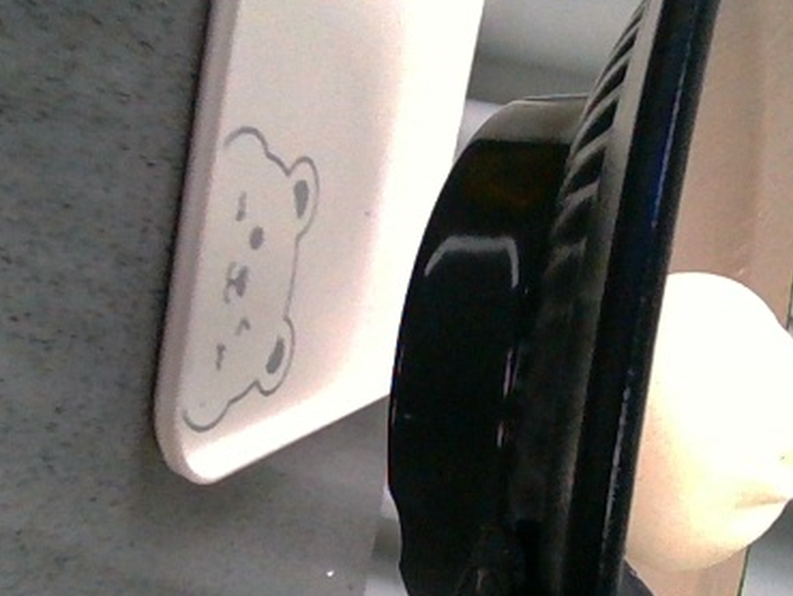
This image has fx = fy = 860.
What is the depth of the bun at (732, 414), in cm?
15.7
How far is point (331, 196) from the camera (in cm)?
39.2
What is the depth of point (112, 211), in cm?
24.5
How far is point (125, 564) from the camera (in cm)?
29.3
